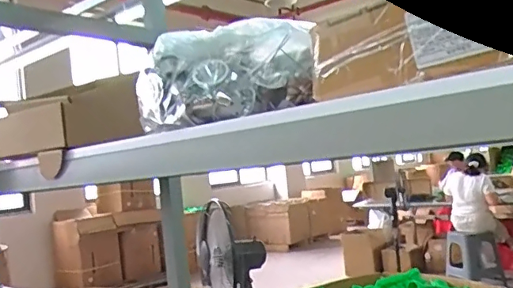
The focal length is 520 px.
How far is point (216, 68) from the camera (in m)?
0.54
